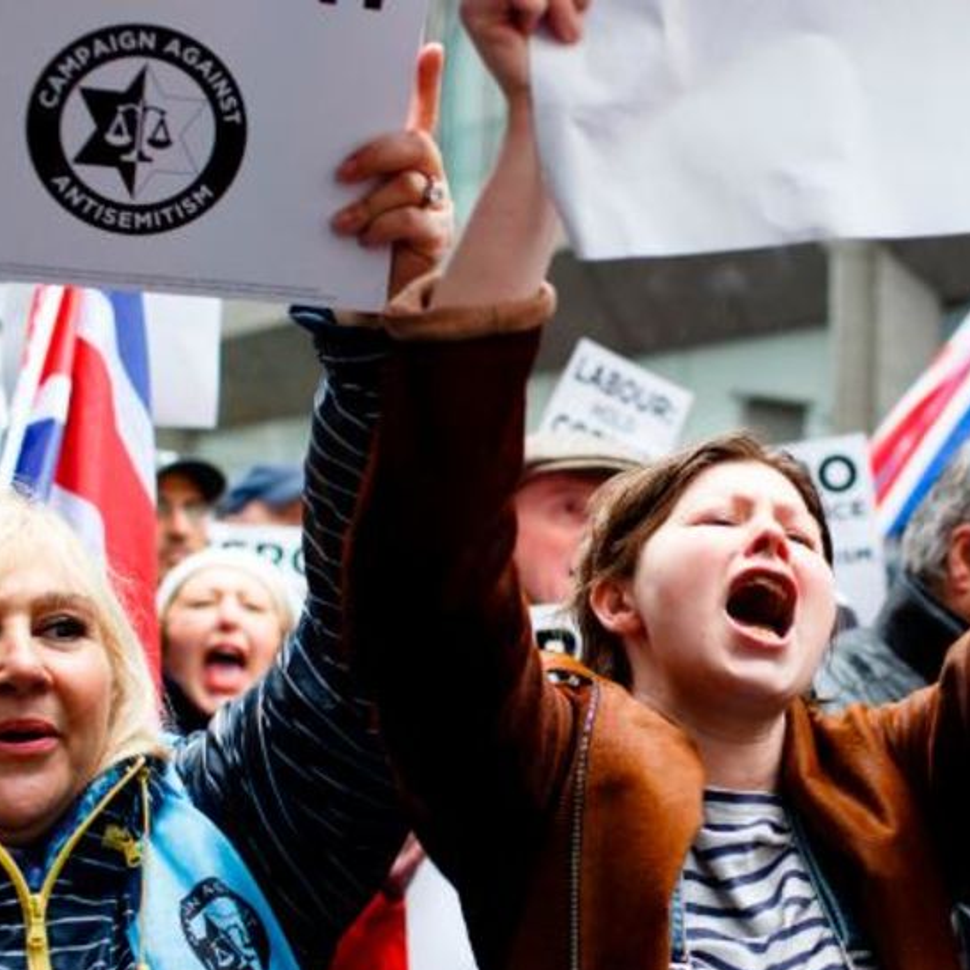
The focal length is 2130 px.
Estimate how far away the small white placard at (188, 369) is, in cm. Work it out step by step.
Endpoints: (183, 295), (183, 429)
Real size ≈ 29.0 cm
Size in the image = 429 - 295 = 134 px
Depth = focal length * real size / size in the image = 2130 * 29.0 / 134 = 461.0 cm
